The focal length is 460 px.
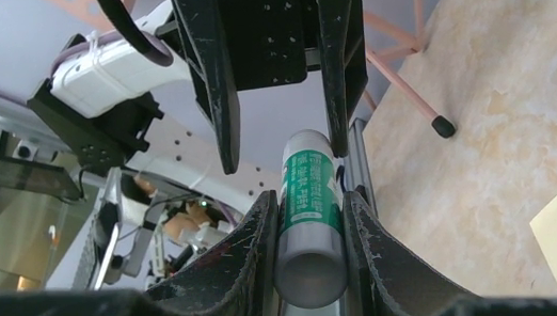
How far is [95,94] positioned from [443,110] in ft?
1.34

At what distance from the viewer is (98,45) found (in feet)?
1.48

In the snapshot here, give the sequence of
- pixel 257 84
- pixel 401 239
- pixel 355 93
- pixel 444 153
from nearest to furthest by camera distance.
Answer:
pixel 355 93, pixel 257 84, pixel 444 153, pixel 401 239

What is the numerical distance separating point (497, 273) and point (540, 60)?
20.9 cm

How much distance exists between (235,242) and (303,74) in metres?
0.16

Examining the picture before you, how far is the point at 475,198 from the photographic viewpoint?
44.8 cm

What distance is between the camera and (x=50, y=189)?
1.05m

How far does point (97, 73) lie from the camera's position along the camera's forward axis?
0.44 m

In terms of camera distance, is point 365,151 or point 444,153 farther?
point 365,151

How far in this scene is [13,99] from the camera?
951 mm

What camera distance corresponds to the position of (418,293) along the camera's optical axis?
72mm

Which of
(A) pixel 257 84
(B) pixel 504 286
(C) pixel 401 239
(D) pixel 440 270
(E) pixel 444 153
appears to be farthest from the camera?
(C) pixel 401 239

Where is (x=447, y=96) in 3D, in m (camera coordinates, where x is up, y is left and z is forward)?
(0.080, -0.221, 0.579)

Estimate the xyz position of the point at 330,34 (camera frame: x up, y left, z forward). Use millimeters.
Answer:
(51, -22, 190)

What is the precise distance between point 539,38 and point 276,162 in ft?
2.07

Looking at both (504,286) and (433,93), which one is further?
(433,93)

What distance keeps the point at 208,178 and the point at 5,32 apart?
1.795 ft

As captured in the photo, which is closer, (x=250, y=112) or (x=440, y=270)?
(x=440, y=270)

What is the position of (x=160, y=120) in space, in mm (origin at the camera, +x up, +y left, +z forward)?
(45, 138, 563)

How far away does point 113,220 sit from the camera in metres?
0.88

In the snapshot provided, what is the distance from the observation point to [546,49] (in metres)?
0.41

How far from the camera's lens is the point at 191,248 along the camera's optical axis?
1138mm

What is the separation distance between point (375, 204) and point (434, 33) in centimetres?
28.3
